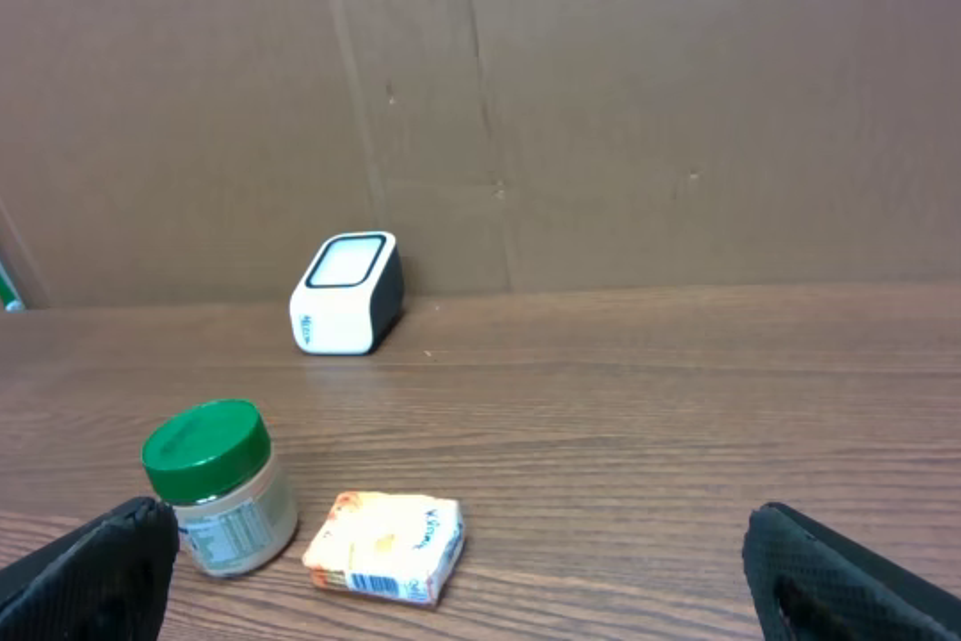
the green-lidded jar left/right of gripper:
left
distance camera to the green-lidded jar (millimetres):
306
